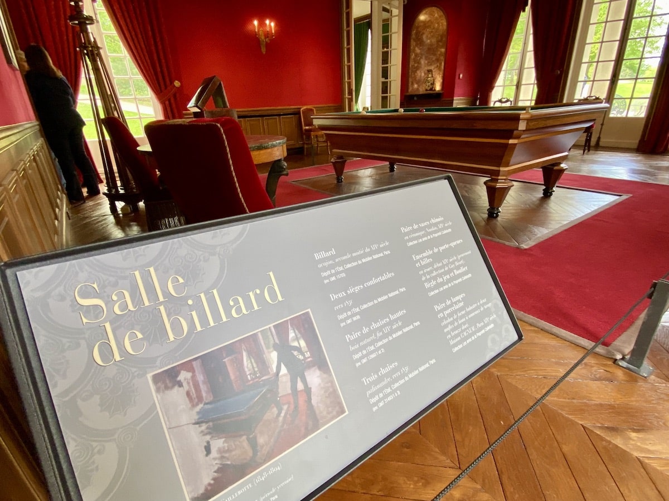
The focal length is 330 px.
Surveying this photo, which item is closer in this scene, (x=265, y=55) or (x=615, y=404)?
(x=615, y=404)

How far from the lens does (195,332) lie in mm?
493

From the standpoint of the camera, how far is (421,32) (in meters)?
7.64

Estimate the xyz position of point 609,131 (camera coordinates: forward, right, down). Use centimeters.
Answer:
(650, 539, -235)

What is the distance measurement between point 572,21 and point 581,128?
15.6 feet

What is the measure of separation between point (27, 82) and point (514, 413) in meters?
5.31

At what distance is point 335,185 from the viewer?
4402 millimetres

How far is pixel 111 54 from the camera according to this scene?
18.0 feet

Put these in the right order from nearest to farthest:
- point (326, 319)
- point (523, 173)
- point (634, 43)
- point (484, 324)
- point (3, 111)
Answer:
point (326, 319), point (484, 324), point (3, 111), point (523, 173), point (634, 43)

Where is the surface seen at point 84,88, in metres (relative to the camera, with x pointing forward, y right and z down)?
(5.41, -4.09, -2.65)

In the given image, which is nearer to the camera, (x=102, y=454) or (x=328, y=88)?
(x=102, y=454)

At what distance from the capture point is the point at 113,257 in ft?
1.53

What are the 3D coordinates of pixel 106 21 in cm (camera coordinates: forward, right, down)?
(531, -366, -368)

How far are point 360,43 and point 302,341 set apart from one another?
40.1 feet

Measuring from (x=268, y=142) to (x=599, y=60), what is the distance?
7525 millimetres

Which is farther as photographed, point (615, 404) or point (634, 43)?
point (634, 43)

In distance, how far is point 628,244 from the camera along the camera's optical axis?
2342 mm

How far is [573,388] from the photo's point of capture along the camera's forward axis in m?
1.17

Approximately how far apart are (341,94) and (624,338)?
745cm

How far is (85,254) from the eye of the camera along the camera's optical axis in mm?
449

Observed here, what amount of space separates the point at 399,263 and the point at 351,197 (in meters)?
0.17

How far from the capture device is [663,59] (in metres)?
5.47

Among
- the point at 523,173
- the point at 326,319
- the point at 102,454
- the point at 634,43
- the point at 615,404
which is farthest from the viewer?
the point at 634,43
